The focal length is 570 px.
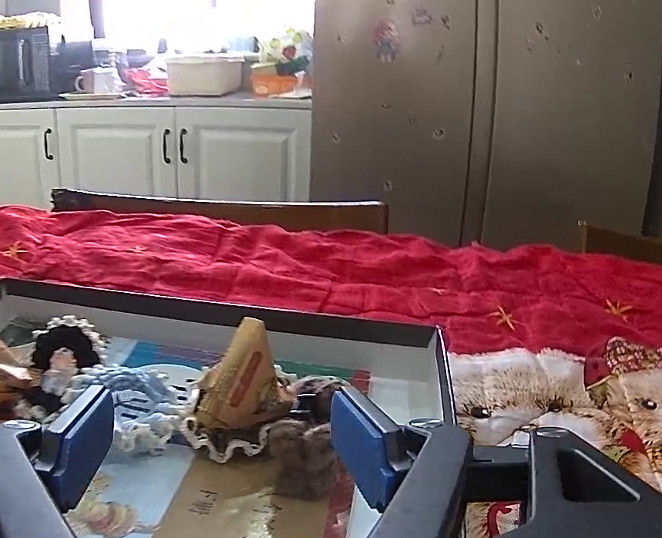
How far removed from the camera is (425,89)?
132.2 centimetres

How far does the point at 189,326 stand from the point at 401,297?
0.623ft

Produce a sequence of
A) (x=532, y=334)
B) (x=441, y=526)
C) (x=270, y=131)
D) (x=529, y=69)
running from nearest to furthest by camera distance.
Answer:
1. (x=441, y=526)
2. (x=532, y=334)
3. (x=529, y=69)
4. (x=270, y=131)

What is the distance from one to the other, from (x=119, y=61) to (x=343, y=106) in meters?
1.057

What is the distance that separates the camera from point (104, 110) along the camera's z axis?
5.742ft

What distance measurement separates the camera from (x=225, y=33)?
2.027 metres

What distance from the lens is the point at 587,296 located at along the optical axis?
507mm

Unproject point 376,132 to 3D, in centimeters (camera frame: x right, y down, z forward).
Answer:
(11.6, -32.8, 137.2)

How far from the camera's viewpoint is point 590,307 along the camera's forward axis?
0.473m

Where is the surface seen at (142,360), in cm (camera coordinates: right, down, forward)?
(-12.2, 6.0, 35.7)

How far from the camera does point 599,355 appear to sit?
402mm

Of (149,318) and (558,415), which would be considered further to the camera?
(149,318)

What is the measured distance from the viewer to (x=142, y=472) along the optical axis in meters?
0.263

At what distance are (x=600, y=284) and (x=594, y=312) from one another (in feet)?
0.230

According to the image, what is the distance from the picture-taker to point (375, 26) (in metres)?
1.275

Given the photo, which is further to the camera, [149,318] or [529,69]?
[529,69]

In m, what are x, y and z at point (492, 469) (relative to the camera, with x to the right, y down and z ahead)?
(0.028, 0.033, 0.091)

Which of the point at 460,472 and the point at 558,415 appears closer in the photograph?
the point at 460,472

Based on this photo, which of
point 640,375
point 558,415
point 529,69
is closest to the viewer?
point 558,415

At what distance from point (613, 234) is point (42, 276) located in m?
0.655

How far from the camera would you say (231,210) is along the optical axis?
0.730m

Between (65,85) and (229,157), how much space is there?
696 millimetres

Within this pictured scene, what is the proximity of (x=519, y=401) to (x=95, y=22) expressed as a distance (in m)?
2.321
